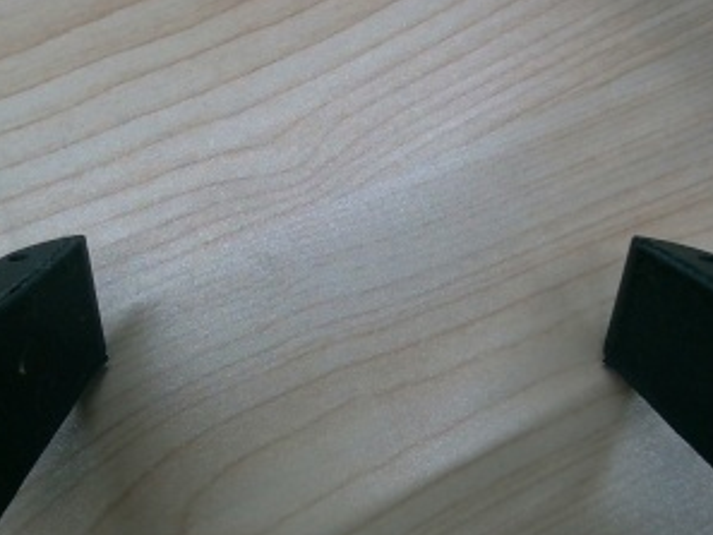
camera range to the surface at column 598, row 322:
4.7 in
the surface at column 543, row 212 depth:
5.0 in
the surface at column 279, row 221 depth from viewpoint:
4.7 in
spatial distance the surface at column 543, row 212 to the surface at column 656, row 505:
2.6 in
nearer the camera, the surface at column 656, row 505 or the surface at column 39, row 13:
the surface at column 656, row 505
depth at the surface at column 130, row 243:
4.6 in
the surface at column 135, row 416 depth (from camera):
4.1 in
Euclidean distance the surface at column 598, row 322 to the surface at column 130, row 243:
4.2 in
